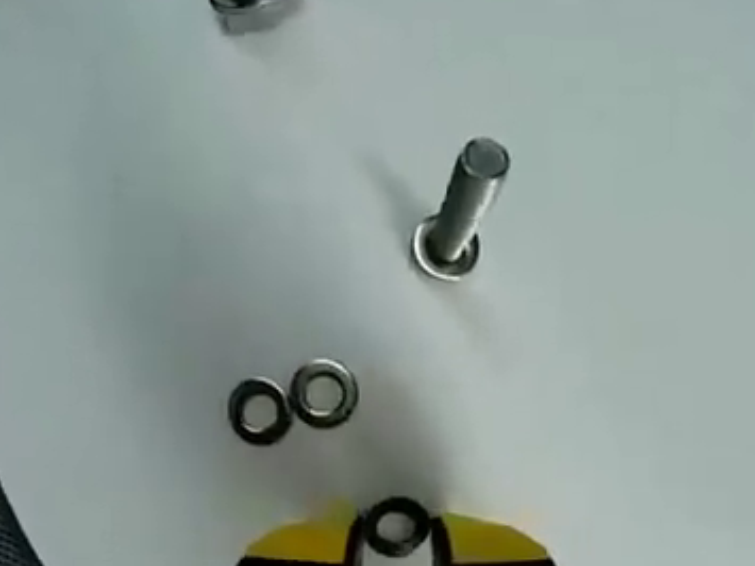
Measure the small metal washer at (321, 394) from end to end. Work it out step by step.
True size: about 2.0 cm
Edges: (294, 408), (355, 378)
Size in the image = sqrt((355 - 294)^2 + (408 - 378)^2) = 68 px
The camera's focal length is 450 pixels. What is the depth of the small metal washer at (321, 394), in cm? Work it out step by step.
Distance = focal length * true size / size in the image = 450 * 2.0 / 68 = 13.2 cm
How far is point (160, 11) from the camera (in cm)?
15.2
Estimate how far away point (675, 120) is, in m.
0.14
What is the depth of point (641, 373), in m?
0.13
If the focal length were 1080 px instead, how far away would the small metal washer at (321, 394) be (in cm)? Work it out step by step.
Distance = focal length * true size / size in the image = 1080 * 2.0 / 68 = 31.8 cm
